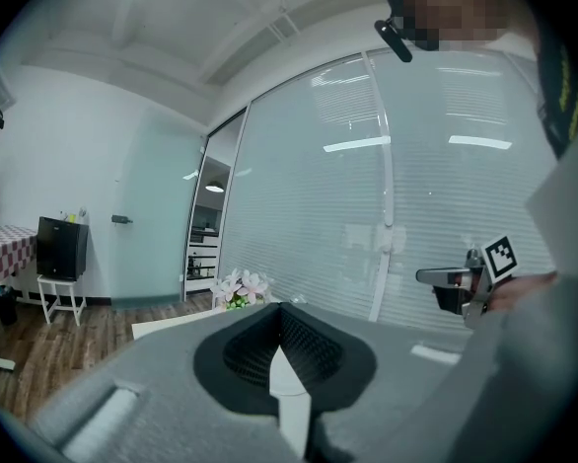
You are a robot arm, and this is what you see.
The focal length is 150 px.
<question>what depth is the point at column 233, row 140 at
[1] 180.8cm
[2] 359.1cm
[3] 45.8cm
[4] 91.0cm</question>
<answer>1</answer>
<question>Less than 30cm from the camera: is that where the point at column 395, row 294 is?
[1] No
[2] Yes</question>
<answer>1</answer>
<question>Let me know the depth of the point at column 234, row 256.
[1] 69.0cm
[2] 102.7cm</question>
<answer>2</answer>
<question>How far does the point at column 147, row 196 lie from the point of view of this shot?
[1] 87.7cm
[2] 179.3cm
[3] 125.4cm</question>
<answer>3</answer>
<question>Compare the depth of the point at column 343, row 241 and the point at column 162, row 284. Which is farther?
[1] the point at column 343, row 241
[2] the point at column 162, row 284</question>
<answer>2</answer>
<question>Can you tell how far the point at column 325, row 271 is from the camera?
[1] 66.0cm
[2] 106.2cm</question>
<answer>1</answer>
